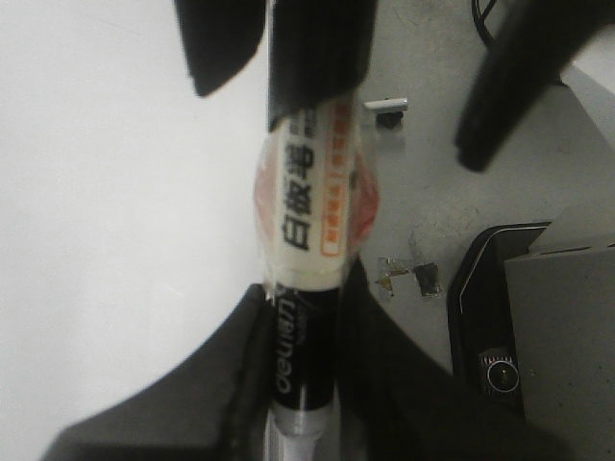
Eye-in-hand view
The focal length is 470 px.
Input: Where along the depth axis is the surface at x=492, y=198, counting from the camera?
a) 171.5 cm b) 105.8 cm
Output: b
Input: the surface at x=585, y=411 vs the surface at x=231, y=398, which is further away
a) the surface at x=231, y=398 b) the surface at x=585, y=411
Output: b
Input: Estimate how far from the lens the surface at x=102, y=227 is.
a) 50.4 cm b) 29.9 cm
Output: b
